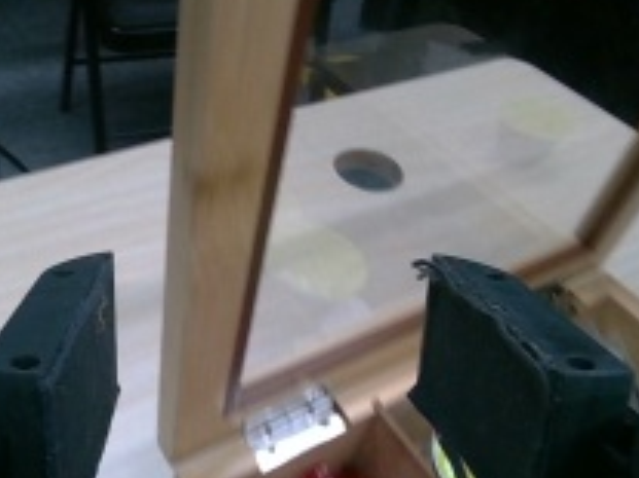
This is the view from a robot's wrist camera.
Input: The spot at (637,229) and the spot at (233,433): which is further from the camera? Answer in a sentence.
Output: Checking the spot at (637,229) against the spot at (233,433), the farther from the camera turns out to be the spot at (637,229).
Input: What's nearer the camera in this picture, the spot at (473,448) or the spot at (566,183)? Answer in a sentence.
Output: In the comparison between the spot at (473,448) and the spot at (566,183), the closer to the camera is the spot at (473,448).
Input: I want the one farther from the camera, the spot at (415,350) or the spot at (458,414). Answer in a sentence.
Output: Of the spot at (415,350) and the spot at (458,414), the one sitting further away is the spot at (415,350).
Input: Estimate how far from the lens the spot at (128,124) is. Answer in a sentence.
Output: The spot at (128,124) lies at roughly 1533 millimeters from the camera.
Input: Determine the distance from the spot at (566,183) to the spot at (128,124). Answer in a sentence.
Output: The spot at (566,183) and the spot at (128,124) sit about 1388 millimeters from each other.
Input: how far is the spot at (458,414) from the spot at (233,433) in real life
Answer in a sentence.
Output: The actual distance between the spot at (233,433) and the spot at (458,414) is close to 149 millimeters.
